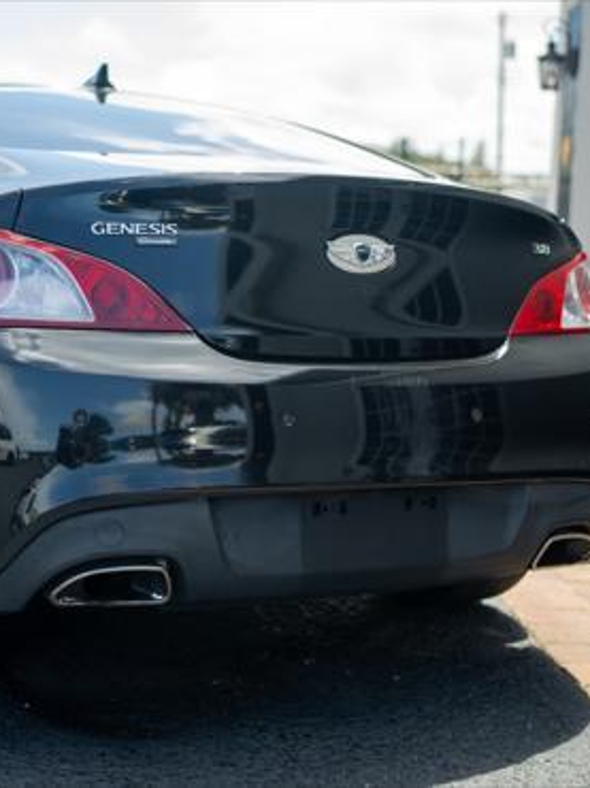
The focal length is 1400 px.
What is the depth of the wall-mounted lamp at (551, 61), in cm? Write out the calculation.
Opposite edges: (555, 41), (542, 90)
True span: about 39.4 cm
Span in pixels = sqrt((555 - 542)^2 + (90 - 41)^2) = 51 px
Depth = focal length * true span / span in pixels = 1400 * 39.4 / 51 = 1081.6 cm
